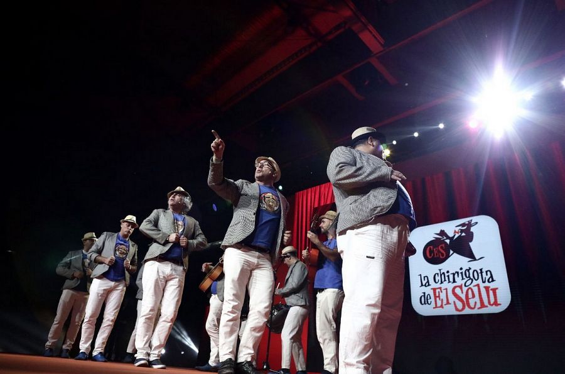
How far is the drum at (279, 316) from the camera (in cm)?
468.4
